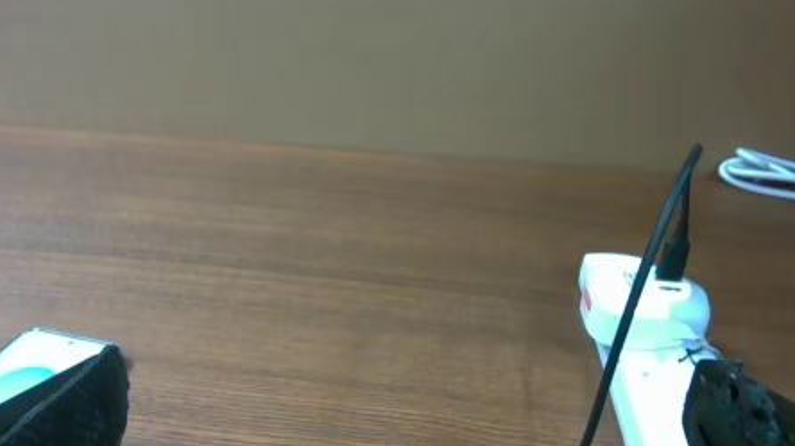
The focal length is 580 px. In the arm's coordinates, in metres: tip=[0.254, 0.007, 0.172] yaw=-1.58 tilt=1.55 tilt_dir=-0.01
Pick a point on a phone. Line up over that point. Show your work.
Phone: pixel (45, 351)
Spot straight below the gripper: below the image
Offset right in the image ≈ -0.204 m
Offset up in the image ≈ 0.186 m
Image right, in the arm's axes = (cos(yaw), sin(yaw)) = (cos(-1.58), sin(-1.58)) = (-0.009, -1.000)
Image up, in the arm's axes = (-sin(yaw), cos(yaw)) = (1.000, -0.009)
Move = offset right × image right + offset up × image up = -0.204 × (-0.009, -1.000) + 0.186 × (1.000, -0.009) = (0.188, 0.202) m
Goal = tip + move = (0.254, 0.007) + (0.188, 0.202) = (0.442, 0.209) m
Length of the move = √(0.188² + 0.202²) = 0.276 m
Lined up before moving (within 0.02 m)? 0.276 ≥ 0.02, so no
